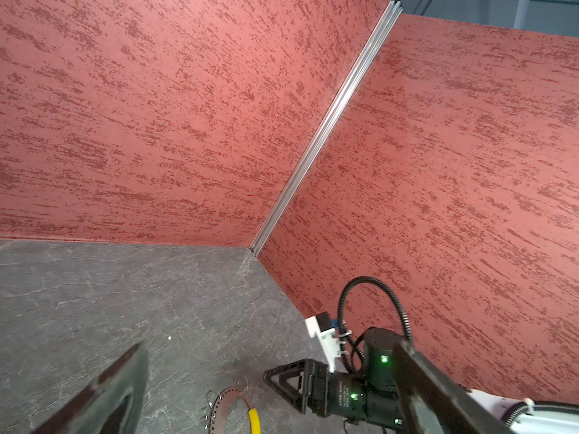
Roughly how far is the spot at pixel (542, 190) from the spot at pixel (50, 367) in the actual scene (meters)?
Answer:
0.992 m
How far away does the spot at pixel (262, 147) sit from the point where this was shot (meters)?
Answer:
0.773 m
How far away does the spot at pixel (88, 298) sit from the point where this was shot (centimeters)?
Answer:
43.2 cm
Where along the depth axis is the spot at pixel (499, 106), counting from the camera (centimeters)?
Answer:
66.2 cm
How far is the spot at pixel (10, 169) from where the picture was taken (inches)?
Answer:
15.5 in
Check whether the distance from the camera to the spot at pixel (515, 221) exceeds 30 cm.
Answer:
yes
